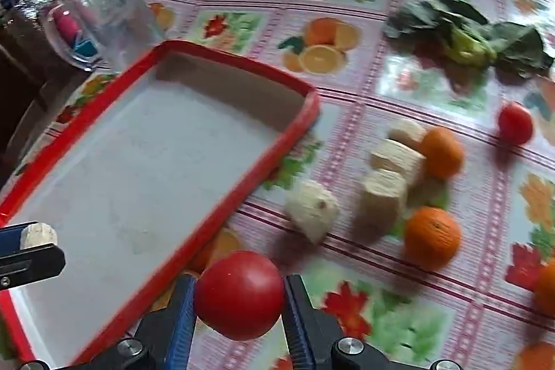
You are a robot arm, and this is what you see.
Query: How much distance separates the camera from the fruit-patterned tablecloth at pixel (417, 329)?
Result: 16.0 centimeters.
Query: open gripper how much for the red tomato at pixel (239, 293)?
Result: 3.0 centimeters.
Query: how far between the fruit-patterned tablecloth at pixel (417, 329) and the red tomato at pixel (239, 293)
Result: 12.6 centimeters.
